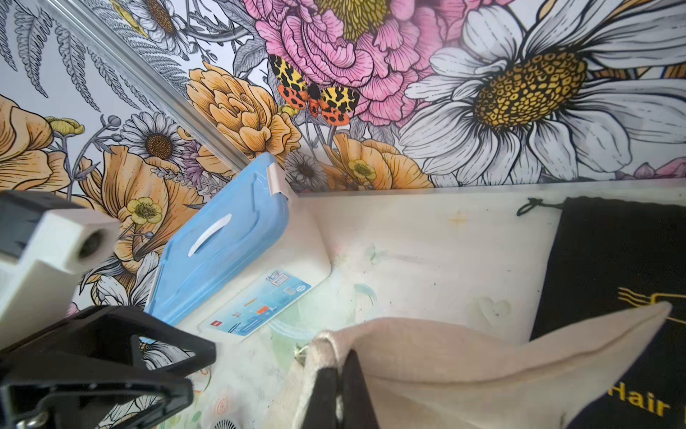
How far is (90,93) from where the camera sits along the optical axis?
462mm

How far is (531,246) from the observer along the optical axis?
1.034 feet

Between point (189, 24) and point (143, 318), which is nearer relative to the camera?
point (143, 318)

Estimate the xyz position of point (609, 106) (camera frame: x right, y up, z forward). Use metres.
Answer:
(0.284, 0.107, 0.270)

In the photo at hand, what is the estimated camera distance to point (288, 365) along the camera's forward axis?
0.41 m

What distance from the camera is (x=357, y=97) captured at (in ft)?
1.24

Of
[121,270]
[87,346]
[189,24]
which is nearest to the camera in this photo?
[87,346]

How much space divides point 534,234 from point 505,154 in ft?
0.37

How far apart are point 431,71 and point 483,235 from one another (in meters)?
0.22

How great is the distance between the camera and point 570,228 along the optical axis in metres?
0.29

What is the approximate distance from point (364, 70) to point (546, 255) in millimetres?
321

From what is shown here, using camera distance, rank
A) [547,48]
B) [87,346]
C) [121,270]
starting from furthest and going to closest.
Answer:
[121,270] → [547,48] → [87,346]

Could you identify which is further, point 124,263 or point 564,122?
point 124,263

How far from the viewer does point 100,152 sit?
0.47m

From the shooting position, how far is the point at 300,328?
438mm

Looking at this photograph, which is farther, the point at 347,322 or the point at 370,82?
the point at 347,322

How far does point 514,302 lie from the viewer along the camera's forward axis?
29.3 cm

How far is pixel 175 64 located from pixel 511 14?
0.55m

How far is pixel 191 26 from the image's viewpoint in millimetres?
386

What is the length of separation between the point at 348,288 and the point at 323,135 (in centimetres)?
27.5

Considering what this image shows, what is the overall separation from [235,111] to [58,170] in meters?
0.33

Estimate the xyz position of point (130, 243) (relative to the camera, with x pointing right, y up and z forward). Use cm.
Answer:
(-46.1, -6.0, 51.0)

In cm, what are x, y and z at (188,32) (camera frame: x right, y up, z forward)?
(-25.3, 27.5, 39.7)
